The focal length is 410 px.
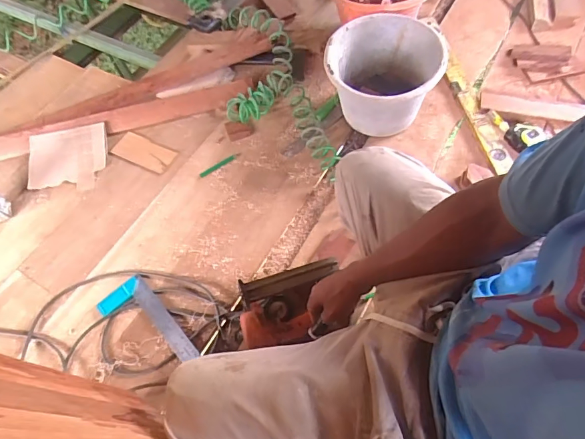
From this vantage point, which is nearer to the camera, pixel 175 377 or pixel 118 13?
pixel 175 377

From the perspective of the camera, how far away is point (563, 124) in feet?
3.073

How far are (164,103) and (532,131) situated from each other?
0.957m

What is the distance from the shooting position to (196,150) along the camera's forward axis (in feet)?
3.738

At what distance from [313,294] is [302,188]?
41.5cm

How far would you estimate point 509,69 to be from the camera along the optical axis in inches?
42.95

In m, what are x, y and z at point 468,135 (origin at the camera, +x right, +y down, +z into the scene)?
(0.431, -0.206, 0.992)

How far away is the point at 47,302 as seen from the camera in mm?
968

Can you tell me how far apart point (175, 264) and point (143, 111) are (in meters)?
0.479

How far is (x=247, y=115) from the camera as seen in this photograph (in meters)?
1.121

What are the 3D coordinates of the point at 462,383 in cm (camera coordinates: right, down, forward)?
(16.0, 15.4, 38.1)

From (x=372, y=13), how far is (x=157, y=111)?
2.086 feet

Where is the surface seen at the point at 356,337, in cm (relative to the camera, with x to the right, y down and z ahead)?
(8.5, 15.7, 54.2)

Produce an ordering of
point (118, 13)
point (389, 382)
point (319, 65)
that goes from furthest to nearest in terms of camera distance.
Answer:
1. point (118, 13)
2. point (319, 65)
3. point (389, 382)

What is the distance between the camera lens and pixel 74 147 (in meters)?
1.143

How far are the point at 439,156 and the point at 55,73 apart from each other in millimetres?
1147

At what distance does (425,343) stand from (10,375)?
1.563 ft

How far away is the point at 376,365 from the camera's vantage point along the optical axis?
489mm

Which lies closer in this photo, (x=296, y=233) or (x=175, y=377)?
(x=175, y=377)

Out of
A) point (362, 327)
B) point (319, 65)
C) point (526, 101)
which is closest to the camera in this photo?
point (362, 327)

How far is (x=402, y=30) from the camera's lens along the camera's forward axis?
1.004 m

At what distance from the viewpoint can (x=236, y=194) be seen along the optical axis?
1.052 meters

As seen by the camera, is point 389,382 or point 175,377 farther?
point 175,377
